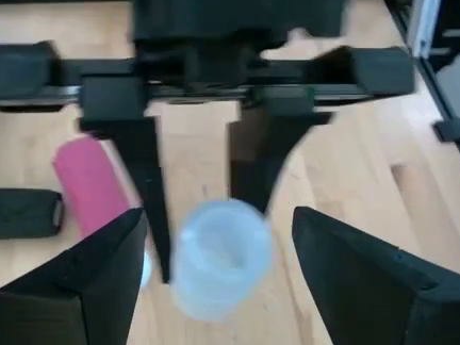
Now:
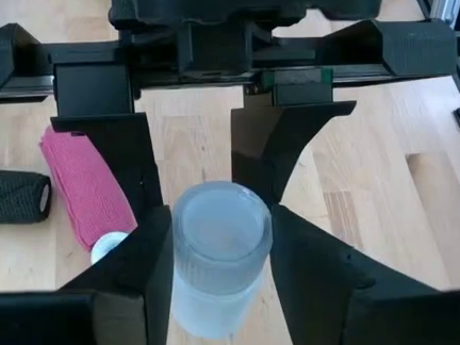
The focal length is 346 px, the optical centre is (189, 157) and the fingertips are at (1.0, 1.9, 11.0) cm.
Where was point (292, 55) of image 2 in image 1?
[280, 74]
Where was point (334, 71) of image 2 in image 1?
[316, 89]
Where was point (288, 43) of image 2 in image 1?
[275, 64]
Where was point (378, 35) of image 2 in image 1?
[352, 60]
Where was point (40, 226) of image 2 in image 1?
[54, 241]
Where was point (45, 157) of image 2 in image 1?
[57, 174]
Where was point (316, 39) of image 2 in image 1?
[300, 62]
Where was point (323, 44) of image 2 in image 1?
[306, 65]
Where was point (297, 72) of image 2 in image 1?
[284, 89]
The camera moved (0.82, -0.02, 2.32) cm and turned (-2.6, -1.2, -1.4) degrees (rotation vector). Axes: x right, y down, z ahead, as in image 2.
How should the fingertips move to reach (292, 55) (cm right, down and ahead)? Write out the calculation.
Same point in image 1: (280, 74)
Lens distortion: small
Corrected for the turn = (280, 74) rotated by (2.6, 1.2, 1.4) degrees = (291, 59)
Disparity in y = 59 - 55 = 4 px, too small to triangulate
Depth: about 12.3 cm
Right of the camera = (x - centre x) * depth / focal length = (292 - 189) * 12.3 / 346 = 3.7 cm
Down from the camera = (y - centre y) * depth / focal length = (55 - 157) * 12.3 / 346 = -3.6 cm
Offset = (right, down, depth) - fingertips = (3.7, -3.6, 12.3) - (1.0, 1.9, 11.0) = (2.7, -5.5, 1.3) cm
Between the fingers? no
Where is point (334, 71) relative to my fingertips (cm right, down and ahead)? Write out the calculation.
Same point in image 1: (316, 89)
Lens distortion: small
Corrected for the turn = (316, 89) rotated by (2.6, 1.2, 1.4) degrees = (327, 75)
Disparity in x = 327 - 334 = -7 px, too small to triangulate
Depth: about 12.2 cm
Right of the camera = (x - centre x) * depth / focal length = (334 - 189) * 12.2 / 346 = 5.1 cm
Down from the camera = (y - centre y) * depth / focal length = (71 - 157) * 12.2 / 346 = -3.0 cm
Offset = (right, down, depth) - fingertips = (5.1, -3.0, 12.2) - (1.0, 1.9, 11.0) = (4.1, -4.9, 1.2) cm
Between the fingers? no
